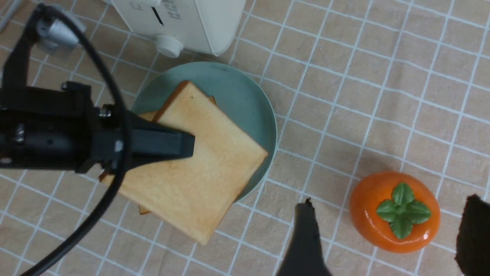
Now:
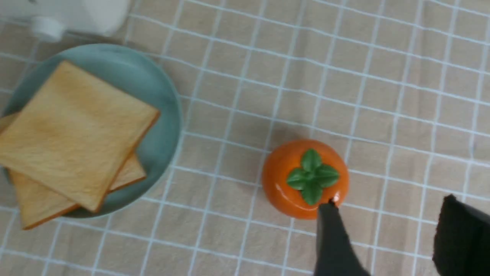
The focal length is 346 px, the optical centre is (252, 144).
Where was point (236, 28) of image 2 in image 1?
[335, 56]
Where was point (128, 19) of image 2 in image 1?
[234, 42]
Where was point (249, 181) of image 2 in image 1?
[335, 204]
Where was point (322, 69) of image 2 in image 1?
[417, 103]
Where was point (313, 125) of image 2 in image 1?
[404, 158]
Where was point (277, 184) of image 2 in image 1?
[366, 212]
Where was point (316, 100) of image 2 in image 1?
[409, 133]
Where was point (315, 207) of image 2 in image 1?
[403, 242]
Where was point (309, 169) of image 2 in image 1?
[400, 203]
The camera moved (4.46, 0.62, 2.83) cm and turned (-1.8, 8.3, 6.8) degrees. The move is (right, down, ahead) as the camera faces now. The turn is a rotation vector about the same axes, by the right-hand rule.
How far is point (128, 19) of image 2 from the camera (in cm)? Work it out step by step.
In image 1: (234, 42)
Lens distortion: small
Corrected for the turn = (234, 42) rotated by (1.8, -8.3, -6.8) degrees = (170, 34)
Parallax in x = 170 − 128 = 42 px
Pixels from centre = 170 − 252 = -82 px
Depth = (focal length × move right − pixels from centre × move ahead) ÷ parallax = (346 × 4.46 − (-82) × 2.83) ÷ 42 = (1543.16 − (-232.06)) ÷ 42 = 1775.22 ÷ 42 = 42.3 cm
